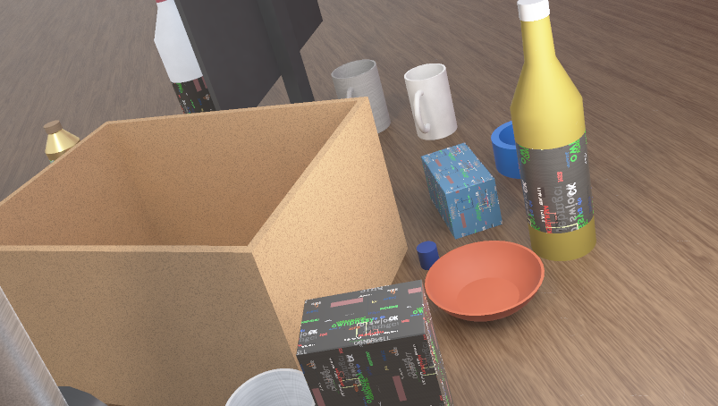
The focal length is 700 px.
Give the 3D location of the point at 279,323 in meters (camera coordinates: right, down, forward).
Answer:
(-0.071, 0.107, 0.623)

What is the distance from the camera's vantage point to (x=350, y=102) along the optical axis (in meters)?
0.816

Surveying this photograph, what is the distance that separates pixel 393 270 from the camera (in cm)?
87.5

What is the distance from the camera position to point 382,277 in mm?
841

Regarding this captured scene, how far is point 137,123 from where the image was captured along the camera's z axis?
0.949 m

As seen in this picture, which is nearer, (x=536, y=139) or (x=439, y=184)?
(x=536, y=139)

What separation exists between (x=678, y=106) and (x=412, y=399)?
732 mm

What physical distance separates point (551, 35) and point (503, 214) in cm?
28.8

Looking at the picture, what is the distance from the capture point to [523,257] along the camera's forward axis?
2.639 ft

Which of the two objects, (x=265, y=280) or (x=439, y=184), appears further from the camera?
(x=439, y=184)

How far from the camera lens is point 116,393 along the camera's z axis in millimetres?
788

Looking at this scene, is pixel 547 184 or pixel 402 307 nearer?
pixel 402 307

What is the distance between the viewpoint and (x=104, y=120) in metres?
1.708

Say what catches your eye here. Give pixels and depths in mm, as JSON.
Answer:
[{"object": "cylinder", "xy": [427, 254], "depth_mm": 859}, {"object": "monitor", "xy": [249, 39], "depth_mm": 1142}, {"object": "box", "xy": [461, 190], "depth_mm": 880}, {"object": "mug", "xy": [431, 101], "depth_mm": 1136}]

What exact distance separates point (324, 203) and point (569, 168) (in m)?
0.270

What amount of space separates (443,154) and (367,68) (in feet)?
1.156

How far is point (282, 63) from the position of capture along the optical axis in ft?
4.043

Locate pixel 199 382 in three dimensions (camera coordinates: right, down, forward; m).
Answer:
(-0.163, 0.184, 0.719)
